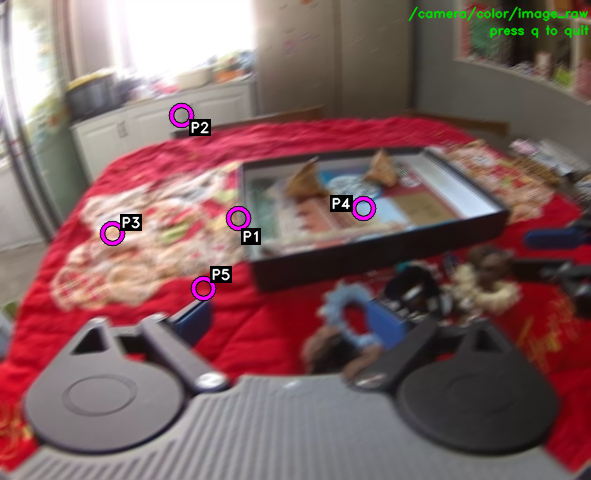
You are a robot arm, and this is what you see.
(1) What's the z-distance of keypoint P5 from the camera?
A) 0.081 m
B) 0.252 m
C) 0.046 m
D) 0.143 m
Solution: B)
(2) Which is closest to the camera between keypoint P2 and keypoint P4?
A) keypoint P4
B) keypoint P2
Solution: A)
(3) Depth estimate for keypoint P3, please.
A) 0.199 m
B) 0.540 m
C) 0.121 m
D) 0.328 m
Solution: D)
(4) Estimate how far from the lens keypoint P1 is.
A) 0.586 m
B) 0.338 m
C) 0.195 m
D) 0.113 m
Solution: B)
